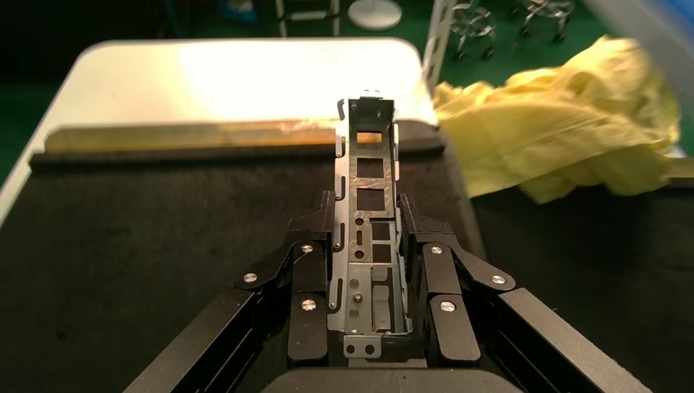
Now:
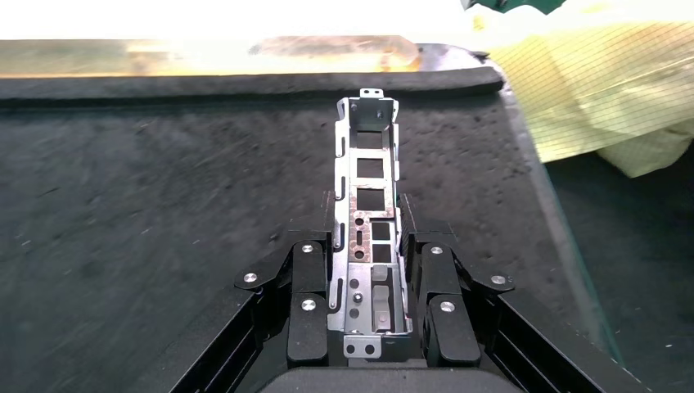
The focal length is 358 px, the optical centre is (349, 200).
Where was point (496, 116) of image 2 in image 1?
[440, 167]
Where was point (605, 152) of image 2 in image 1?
[521, 187]
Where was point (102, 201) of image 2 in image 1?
[214, 217]
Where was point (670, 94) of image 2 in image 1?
[552, 151]
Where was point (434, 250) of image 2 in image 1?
on the gripper
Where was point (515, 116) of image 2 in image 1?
[451, 167]
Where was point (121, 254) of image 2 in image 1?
[227, 245]
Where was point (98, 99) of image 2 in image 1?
[204, 159]
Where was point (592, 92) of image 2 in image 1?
[508, 149]
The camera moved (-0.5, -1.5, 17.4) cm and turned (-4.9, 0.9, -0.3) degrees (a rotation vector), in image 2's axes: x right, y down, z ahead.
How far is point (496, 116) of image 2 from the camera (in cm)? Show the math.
In image 1: (440, 167)
Lens distortion: small
Without the rotation = (440, 167) rotated by (4.9, -0.9, 0.3) degrees = (435, 136)
Shift in x = 435 − 496 = -61 px
Pixels from centre = 435 − 349 = 86 px
Depth = (focal length × move right − pixels from centre × move ahead) / shift = (358 × (-0.5) − 86 × 17.4) / (-61) = (-179 − 1496.4) / (-61) = -1675.4 / (-61) = 27.5 cm
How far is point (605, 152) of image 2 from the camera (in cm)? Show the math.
In image 1: (521, 187)
Lens distortion: small
Without the rotation = (521, 187) rotated by (4.9, -0.9, 0.3) degrees = (515, 157)
Shift in x = 515 − 605 = -90 px
Pixels from centre = 515 − 349 = 166 px
Depth = (focal length × move right − pixels from centre × move ahead) / shift = (358 × (-0.5) − 166 × 17.4) / (-90) = (-179 − 2888.4) / (-90) = -3067.4 / (-90) = 34.1 cm
